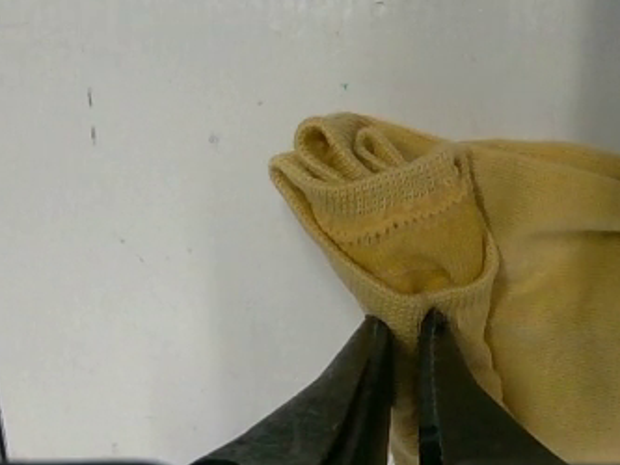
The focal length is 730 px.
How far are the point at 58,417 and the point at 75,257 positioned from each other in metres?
0.042

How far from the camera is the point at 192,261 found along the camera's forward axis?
6.77 inches

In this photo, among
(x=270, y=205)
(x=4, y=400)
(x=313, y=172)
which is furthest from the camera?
(x=4, y=400)

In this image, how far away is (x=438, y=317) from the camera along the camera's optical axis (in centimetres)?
13.5

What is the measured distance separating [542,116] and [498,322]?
4.3 centimetres

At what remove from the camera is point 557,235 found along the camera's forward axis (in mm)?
140

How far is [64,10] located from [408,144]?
0.260ft

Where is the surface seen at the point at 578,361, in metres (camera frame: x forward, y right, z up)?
(0.144, 0.055, -0.027)

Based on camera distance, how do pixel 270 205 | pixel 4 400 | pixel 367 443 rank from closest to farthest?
pixel 367 443
pixel 270 205
pixel 4 400

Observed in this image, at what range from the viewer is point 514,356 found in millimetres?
147

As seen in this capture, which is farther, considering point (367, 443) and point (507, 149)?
point (507, 149)

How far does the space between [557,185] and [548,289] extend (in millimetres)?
22

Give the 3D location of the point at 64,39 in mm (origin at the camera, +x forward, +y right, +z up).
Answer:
(167, -52, 41)

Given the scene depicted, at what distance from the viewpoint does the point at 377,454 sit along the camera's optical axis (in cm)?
12.4

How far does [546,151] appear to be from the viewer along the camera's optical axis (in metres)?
0.142

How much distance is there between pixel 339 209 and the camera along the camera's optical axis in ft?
0.453

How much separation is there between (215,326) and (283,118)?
51 mm

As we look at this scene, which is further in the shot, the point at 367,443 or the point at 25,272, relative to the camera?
the point at 25,272

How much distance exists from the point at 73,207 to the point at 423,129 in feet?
0.268

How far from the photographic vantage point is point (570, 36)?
0.140 m

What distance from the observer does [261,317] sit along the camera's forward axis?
0.171 metres

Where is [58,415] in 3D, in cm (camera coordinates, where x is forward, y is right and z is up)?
(19.1, -6.1, -4.5)
